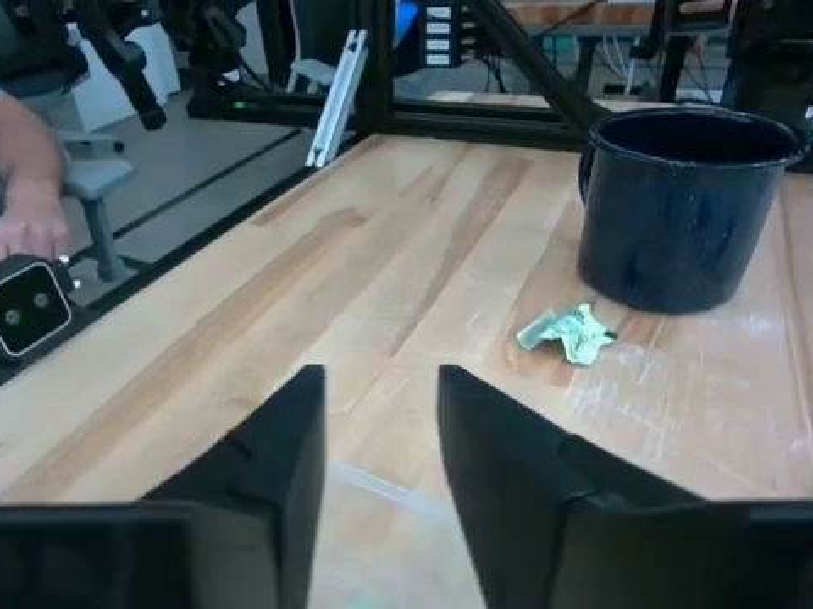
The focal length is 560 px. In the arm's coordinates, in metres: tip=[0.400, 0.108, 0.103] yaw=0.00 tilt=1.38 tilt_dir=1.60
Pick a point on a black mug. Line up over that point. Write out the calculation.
Black mug: pixel (680, 170)
Spot straight below the gripper: below the image
Error right in the image ~ 0.148 m
Error up in the image ~ 0.173 m
Image right, in the arm's axes = (cos(yaw), sin(yaw)) = (cos(0.00), sin(0.00)) = (1.000, 0.000)
Image up, in the arm's axes = (-sin(yaw), cos(yaw)) = (0.000, 1.000)
Move = error right * image right + error up * image up = 0.148 * (1.000, 0.000) + 0.173 * (0.000, 1.000) = (0.148, 0.173) m
Goal = tip + move = (0.400, 0.108) + (0.148, 0.173) = (0.548, 0.281) m
Length of the move = sqrt(0.148**2 + 0.173**2) = 0.228 m
Lined up to begin with (within 0.02 m)? 0.228 >= 0.02, so no
